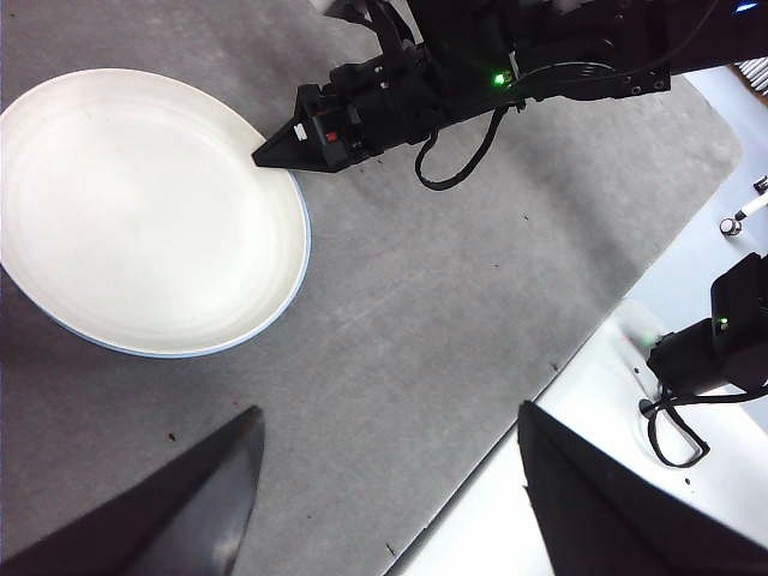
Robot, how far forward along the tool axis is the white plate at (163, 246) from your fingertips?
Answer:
about 23 cm
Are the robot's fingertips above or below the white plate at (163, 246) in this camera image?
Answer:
below
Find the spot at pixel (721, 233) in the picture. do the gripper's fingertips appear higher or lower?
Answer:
lower
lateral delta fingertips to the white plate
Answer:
15 cm to the left
